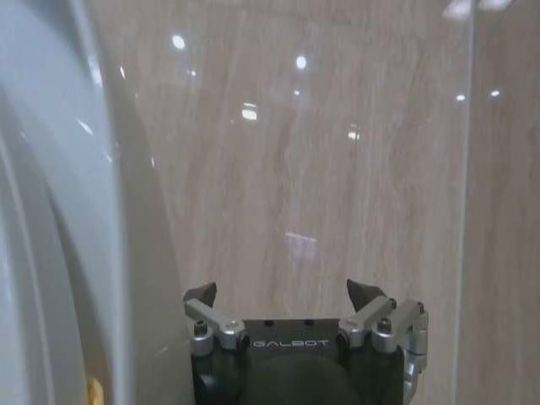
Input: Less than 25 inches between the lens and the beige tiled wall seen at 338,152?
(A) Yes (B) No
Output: A
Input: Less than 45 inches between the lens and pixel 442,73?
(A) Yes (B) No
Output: A
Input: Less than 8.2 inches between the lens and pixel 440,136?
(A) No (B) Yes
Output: A
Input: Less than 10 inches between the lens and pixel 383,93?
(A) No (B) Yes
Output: A
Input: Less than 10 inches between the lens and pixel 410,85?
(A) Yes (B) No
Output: B
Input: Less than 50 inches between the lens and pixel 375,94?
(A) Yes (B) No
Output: A
